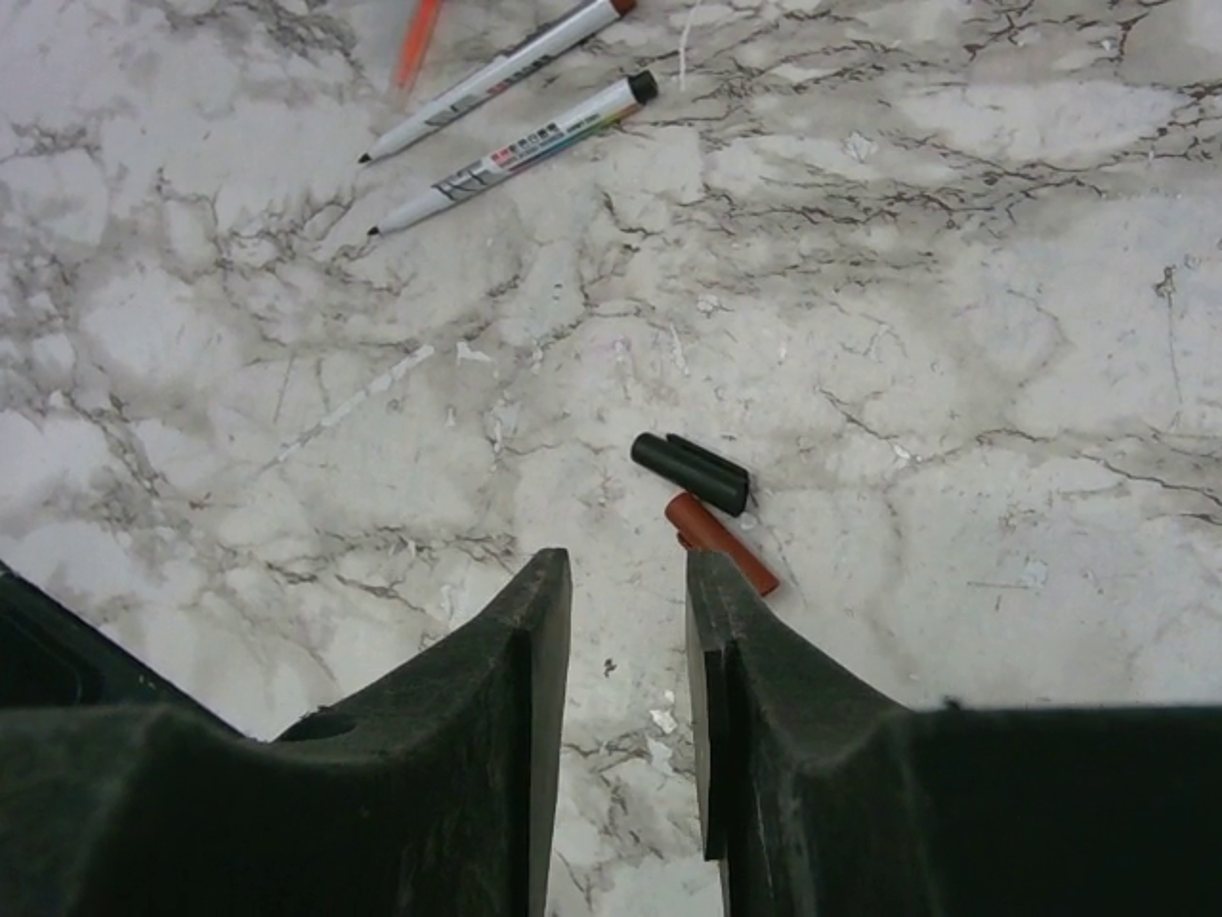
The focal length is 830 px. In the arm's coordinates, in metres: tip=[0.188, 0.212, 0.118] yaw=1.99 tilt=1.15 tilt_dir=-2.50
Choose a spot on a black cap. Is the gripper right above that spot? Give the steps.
Black cap: pixel (711, 476)
Spot straight below the gripper: (802, 597)
Offset right in the picture ≈ -0.024 m
Offset up in the picture ≈ 0.037 m
Picture right, in the arm's axes = (cos(yaw), sin(yaw)) = (cos(1.99), sin(1.99)) = (-0.407, 0.913)
Picture up, in the arm's axes = (-sin(yaw), cos(yaw)) = (-0.913, -0.407)
Move = offset right × picture right + offset up × picture up = -0.024 × (-0.407, 0.913) + 0.037 × (-0.913, -0.407) = (-0.024, -0.037) m
New position = tip + move = (0.188, 0.212) + (-0.024, -0.037) = (0.164, 0.175) m
Distance to move = √((-0.024)² + (-0.037)²) = 0.044 m
Lined up (within 0.02 m)? 0.044 ≥ 0.02, so no
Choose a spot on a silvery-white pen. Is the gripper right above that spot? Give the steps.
Silvery-white pen: pixel (613, 104)
Spot straight below the gripper: (802, 597)
Offset right in the picture ≈ -0.057 m
Offset up in the picture ≈ 0.176 m
Picture right, in the arm's axes = (cos(yaw), sin(yaw)) = (cos(1.99), sin(1.99)) = (-0.407, 0.913)
Picture up, in the arm's axes = (-sin(yaw), cos(yaw)) = (-0.913, -0.407)
Move = offset right × picture right + offset up × picture up = -0.057 × (-0.407, 0.913) + 0.176 × (-0.913, -0.407) = (-0.137, -0.124) m
New position = tip + move = (0.188, 0.212) + (-0.137, -0.124) = (0.051, 0.088) m
Distance to move = √((-0.137)² + (-0.124)²) = 0.185 m
Lined up (within 0.02 m)? 0.185 ≥ 0.02, so no
